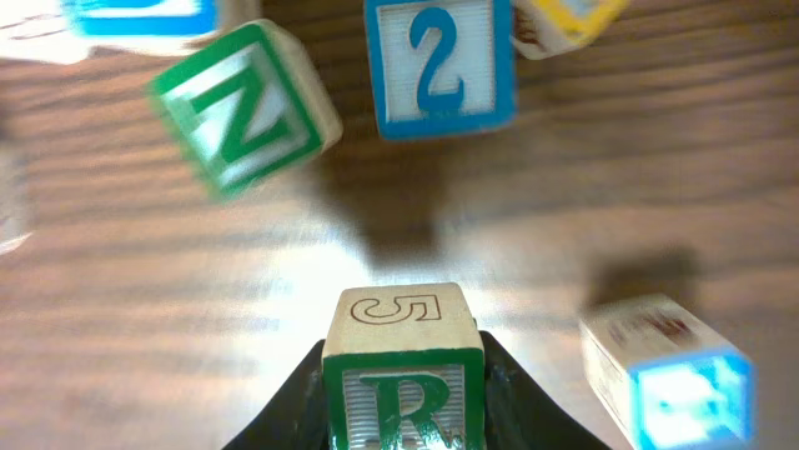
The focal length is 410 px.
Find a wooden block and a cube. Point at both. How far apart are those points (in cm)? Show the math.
Wooden block: pixel (558, 25), depth ≈ 8.3 cm
Cube: pixel (251, 116), depth ≈ 8.7 cm
Difference in the image plane ≈ 6.7 cm
Depth difference = 8.7 - 8.3 = 0.4 cm
Distance = sqrt(difference in the image plane^2 + depth difference^2) = sqrt(6.7^2 + 0.4^2) = 6.7 cm
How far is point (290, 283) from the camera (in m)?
0.132
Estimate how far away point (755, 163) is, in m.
0.122
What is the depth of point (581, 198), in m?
0.125
